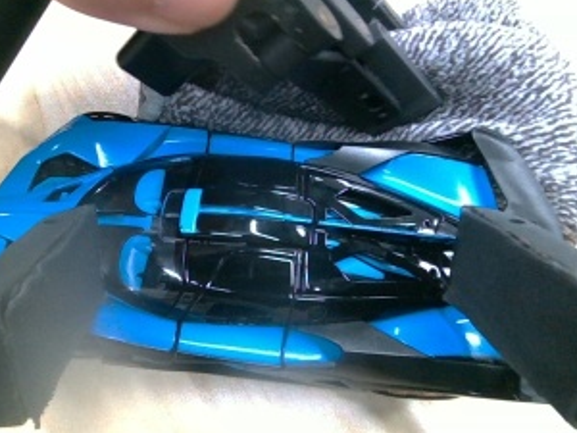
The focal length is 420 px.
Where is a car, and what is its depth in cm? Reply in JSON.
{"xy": [275, 256], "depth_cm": 9.3}
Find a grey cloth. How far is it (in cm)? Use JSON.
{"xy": [514, 93], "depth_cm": 11.5}
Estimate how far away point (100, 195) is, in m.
0.111
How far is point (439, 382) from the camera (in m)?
0.088
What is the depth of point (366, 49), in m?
0.103
